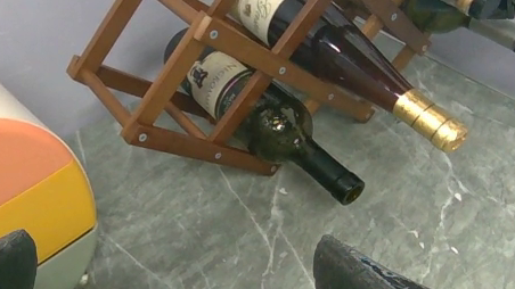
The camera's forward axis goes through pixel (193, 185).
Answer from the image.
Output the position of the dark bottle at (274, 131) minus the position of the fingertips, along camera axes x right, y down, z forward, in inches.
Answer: [3.5, -2.8, 13.9]
